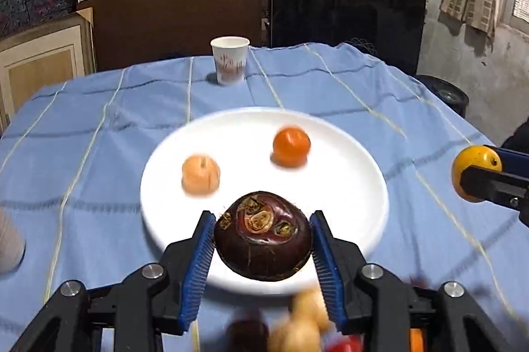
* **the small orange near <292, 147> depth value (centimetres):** 32.0
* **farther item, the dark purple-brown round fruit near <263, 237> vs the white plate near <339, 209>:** white plate
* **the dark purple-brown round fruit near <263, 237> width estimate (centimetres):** 3.8
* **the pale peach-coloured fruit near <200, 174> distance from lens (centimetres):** 28.4
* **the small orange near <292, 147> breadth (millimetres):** 44
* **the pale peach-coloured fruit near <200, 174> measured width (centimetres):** 4.0
